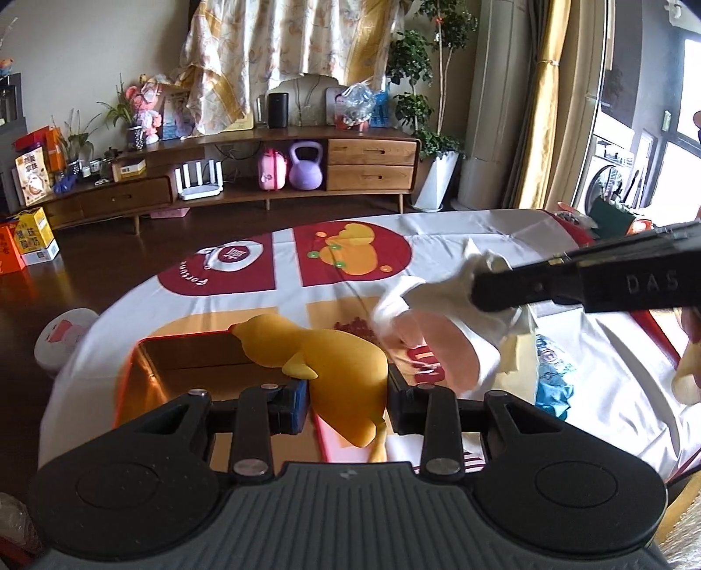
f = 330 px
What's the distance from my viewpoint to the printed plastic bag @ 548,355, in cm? 34.4cm
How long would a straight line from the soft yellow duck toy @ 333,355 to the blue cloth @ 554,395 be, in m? 0.282m
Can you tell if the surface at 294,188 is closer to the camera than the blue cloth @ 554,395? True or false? false
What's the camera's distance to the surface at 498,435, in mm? 71mm
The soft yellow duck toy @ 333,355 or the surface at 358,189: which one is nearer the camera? the soft yellow duck toy @ 333,355
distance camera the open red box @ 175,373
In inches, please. 13.1in
